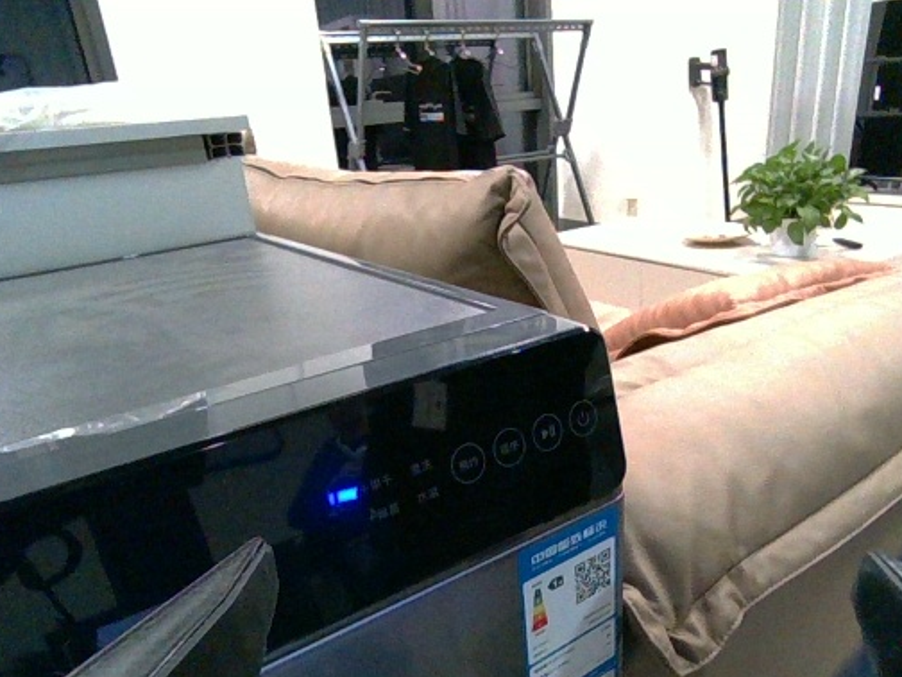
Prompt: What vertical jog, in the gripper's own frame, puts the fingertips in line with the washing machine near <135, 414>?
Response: down by 0.063 m

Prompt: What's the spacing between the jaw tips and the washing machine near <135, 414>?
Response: 0.230 m

